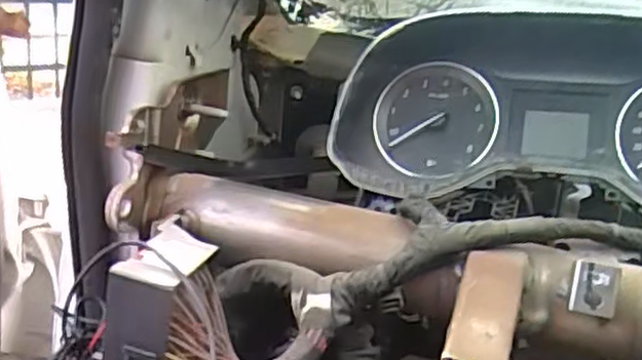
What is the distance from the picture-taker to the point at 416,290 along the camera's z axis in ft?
1.70

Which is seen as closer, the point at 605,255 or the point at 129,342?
the point at 129,342

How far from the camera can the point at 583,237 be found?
51.4cm

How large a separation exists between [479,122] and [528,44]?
72 millimetres

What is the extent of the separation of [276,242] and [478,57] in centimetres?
21.4

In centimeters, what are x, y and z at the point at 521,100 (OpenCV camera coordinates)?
(16.0, -6.4, 57.5)

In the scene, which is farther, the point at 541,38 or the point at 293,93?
the point at 293,93

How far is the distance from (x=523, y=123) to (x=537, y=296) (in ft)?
0.47

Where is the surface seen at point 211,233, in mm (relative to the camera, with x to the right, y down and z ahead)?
(-84, 41, 563)

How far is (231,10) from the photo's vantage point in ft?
2.18

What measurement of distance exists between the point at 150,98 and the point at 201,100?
1.84 inches

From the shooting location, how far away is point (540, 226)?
1.664 feet

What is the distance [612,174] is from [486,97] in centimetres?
12.0

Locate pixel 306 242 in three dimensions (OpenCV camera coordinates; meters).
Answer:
(-0.011, 0.047, 0.545)

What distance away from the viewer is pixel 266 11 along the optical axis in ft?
2.26

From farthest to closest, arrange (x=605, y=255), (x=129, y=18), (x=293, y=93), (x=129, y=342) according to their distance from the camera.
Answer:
(x=293, y=93)
(x=129, y=18)
(x=605, y=255)
(x=129, y=342)

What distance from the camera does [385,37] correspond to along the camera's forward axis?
0.57 meters

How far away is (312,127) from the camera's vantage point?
0.77 metres

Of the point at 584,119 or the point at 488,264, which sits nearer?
the point at 488,264

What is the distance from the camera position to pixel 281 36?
0.74 m

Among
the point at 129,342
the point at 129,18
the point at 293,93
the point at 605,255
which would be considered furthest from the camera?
the point at 293,93

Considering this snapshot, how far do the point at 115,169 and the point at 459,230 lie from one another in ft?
0.84

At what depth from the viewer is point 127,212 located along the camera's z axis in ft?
1.76
